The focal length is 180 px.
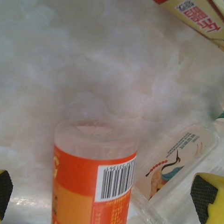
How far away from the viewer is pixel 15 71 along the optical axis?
13.8 centimetres

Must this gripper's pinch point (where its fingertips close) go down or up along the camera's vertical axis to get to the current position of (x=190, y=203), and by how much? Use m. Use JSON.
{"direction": "down", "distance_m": 0.037}

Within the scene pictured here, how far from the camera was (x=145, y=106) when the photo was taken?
0.584 feet

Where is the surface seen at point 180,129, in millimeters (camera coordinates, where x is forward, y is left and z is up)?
(195, -71, -18)

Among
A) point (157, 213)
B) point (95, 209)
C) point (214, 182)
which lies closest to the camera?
point (214, 182)

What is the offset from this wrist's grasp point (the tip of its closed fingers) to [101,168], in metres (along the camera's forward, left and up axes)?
(0.010, 0.001, 0.003)

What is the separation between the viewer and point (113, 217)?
4.54 inches

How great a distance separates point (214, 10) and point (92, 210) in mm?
156

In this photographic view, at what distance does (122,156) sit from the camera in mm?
109

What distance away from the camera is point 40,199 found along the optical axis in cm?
15.9

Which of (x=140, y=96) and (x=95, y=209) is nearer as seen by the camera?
(x=95, y=209)

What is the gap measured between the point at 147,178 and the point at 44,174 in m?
0.09

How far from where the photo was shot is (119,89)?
16.7 centimetres

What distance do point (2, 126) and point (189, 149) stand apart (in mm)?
157

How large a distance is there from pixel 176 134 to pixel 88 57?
0.386 ft

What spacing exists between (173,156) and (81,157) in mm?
97

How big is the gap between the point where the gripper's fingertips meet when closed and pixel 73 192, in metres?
0.03

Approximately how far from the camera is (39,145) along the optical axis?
0.15 m

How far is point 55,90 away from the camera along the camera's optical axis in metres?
0.15

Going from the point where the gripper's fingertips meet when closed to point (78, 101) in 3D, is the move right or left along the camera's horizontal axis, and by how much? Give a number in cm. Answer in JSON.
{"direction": "left", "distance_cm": 2.3}

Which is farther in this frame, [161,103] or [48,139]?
[161,103]

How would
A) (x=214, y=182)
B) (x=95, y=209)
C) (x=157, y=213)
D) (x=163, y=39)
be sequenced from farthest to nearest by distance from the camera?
(x=163, y=39) > (x=157, y=213) > (x=95, y=209) > (x=214, y=182)

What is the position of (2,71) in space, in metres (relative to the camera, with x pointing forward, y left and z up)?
(0.135, 0.085, 0.031)

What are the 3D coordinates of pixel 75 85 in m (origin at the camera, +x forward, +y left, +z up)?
(0.154, 0.031, 0.023)

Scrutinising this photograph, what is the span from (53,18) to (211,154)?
168mm

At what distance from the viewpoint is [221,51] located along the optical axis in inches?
7.68
